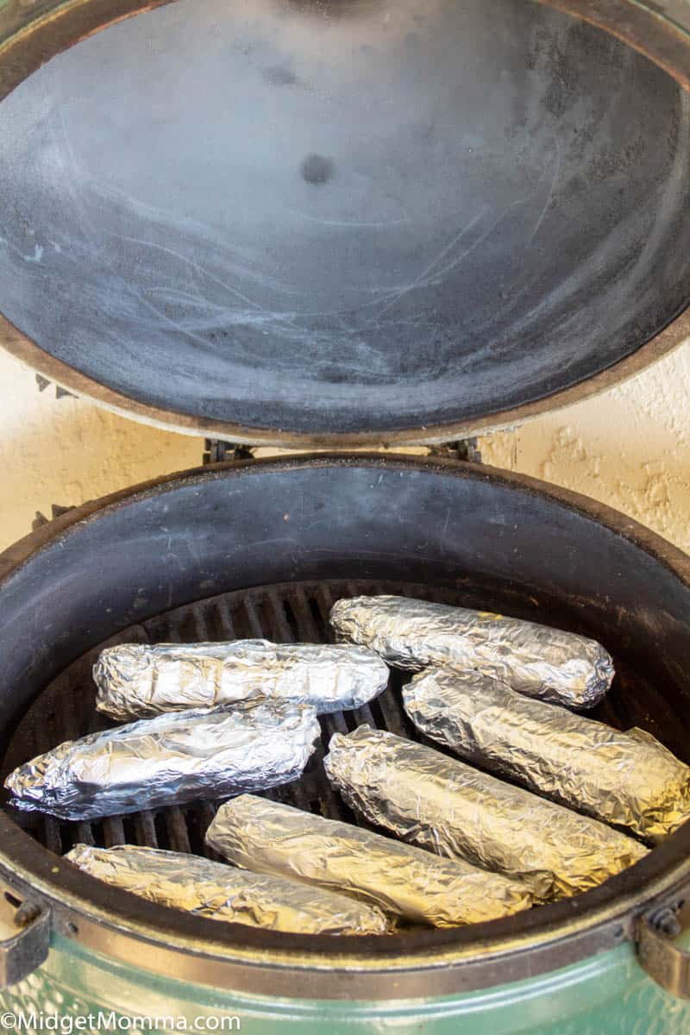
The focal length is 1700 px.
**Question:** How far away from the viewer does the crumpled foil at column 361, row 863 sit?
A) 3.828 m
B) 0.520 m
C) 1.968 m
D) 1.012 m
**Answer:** D

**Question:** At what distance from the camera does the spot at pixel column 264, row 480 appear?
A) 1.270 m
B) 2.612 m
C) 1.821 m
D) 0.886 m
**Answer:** A

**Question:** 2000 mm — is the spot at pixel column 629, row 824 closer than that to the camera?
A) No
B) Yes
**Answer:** B

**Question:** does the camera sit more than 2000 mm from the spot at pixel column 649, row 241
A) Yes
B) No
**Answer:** B

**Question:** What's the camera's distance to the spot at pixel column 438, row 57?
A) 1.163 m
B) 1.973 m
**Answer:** A

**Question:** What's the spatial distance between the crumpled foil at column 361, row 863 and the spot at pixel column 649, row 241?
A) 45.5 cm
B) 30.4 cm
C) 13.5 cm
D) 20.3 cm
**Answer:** A

